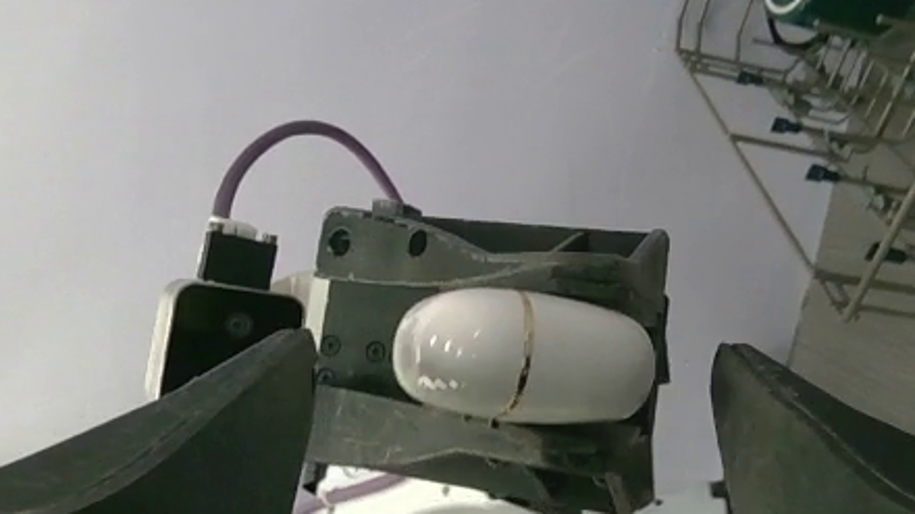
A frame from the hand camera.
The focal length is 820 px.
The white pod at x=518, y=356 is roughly 2.2 centimetres across.
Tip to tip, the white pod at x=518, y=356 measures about 4.8 centimetres.
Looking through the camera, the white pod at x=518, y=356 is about 13.7 centimetres away.
